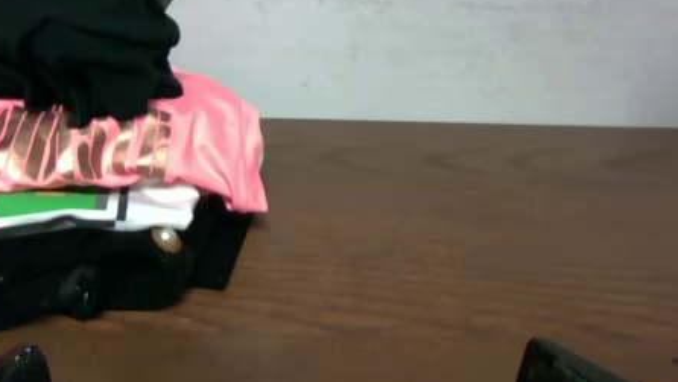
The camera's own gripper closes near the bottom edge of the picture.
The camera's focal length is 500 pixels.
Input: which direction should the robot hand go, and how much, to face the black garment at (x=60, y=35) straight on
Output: 12.9 cm to the left, 2.6 cm up
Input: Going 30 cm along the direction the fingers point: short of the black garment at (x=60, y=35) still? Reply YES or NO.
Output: NO
